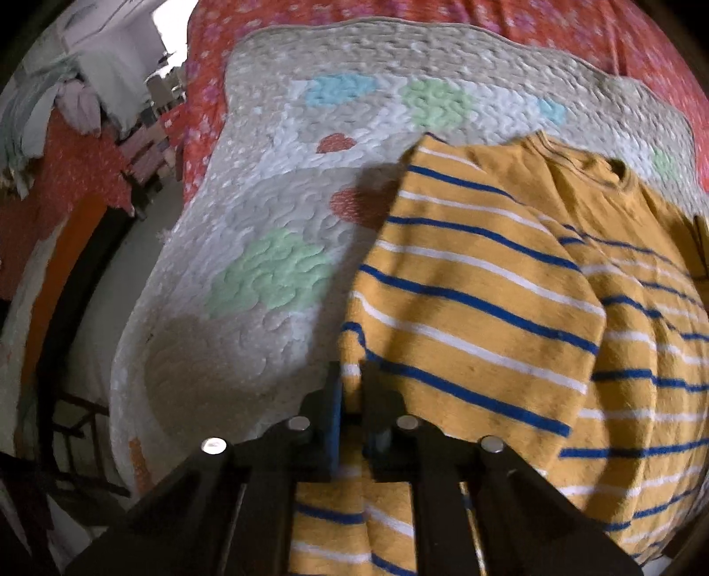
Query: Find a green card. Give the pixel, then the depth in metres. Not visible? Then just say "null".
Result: null
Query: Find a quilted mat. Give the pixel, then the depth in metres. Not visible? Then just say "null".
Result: column 265, row 177, 0.26 m
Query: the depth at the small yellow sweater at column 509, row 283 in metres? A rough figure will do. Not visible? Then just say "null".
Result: 0.12
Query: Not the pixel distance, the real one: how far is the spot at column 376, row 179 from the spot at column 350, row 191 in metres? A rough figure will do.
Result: 0.03
